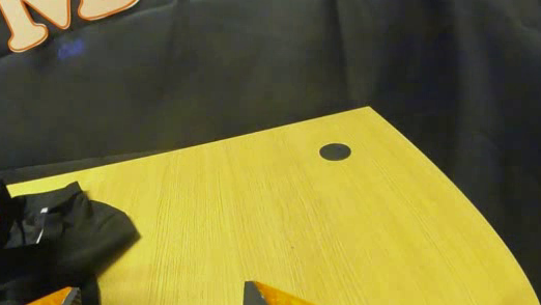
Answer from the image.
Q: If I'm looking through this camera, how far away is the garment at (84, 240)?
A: The camera is 42.3 cm from the garment at (84, 240).
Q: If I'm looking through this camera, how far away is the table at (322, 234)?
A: The camera is 42.4 cm from the table at (322, 234).
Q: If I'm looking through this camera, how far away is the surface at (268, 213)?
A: The camera is 47.3 cm from the surface at (268, 213).
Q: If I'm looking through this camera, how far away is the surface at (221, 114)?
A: The camera is 79.2 cm from the surface at (221, 114).
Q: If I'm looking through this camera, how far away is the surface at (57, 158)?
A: The camera is 78.5 cm from the surface at (57, 158).
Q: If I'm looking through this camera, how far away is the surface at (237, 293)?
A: The camera is 34.4 cm from the surface at (237, 293).
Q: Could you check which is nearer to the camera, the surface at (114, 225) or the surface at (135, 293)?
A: Going with the surface at (135, 293).
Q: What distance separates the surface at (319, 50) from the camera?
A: Somewhere near 73.8 cm.
